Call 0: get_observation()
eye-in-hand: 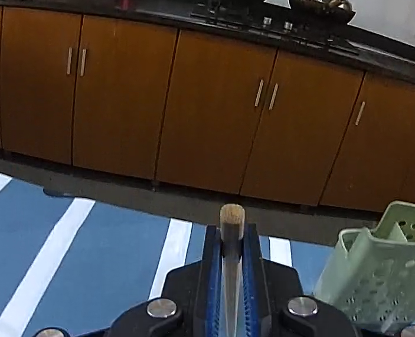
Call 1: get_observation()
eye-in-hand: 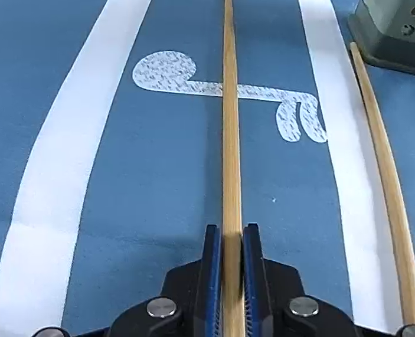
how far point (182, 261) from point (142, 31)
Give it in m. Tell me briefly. It comes to 0.13 metres.
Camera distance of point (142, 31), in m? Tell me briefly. Approximately 0.20 metres.
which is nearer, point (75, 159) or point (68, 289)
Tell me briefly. Point (68, 289).
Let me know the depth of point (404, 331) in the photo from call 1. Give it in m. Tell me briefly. I'd say 0.07 metres.
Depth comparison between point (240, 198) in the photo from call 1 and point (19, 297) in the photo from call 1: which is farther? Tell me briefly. That would be point (240, 198) in the photo from call 1.
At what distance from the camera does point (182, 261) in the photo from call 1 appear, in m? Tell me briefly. Close to 0.13 metres.
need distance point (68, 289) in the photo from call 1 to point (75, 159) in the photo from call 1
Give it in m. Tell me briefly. About 0.05 metres.
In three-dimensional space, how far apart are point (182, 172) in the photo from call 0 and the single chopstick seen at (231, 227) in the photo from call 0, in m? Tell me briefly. I get 1.44 metres.
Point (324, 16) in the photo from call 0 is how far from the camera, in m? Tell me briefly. 1.41 metres or so.
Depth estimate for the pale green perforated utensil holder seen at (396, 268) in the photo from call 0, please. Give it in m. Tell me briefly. It's 0.29 metres away.
